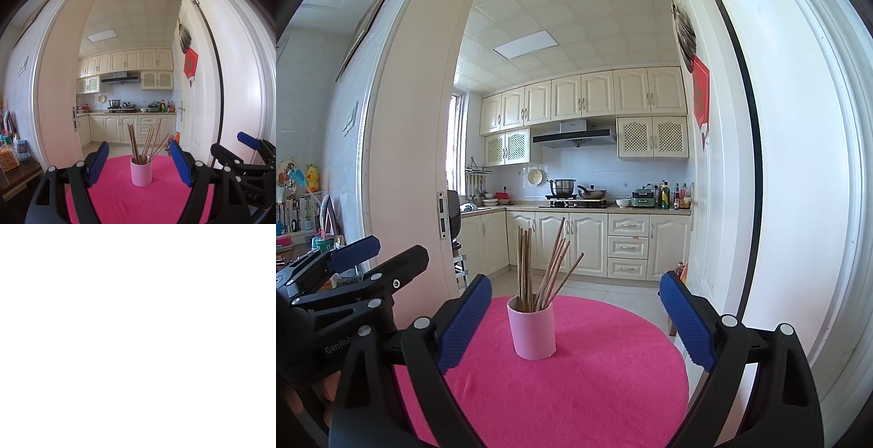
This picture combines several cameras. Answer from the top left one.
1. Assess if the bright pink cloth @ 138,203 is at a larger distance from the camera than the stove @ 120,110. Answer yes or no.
no
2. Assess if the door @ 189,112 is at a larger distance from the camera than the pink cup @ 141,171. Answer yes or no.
yes
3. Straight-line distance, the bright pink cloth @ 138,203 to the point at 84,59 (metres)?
3.294 m
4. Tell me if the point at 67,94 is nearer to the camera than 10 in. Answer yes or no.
no
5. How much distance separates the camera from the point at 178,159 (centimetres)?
9.1 cm
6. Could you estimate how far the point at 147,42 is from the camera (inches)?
78.3 in
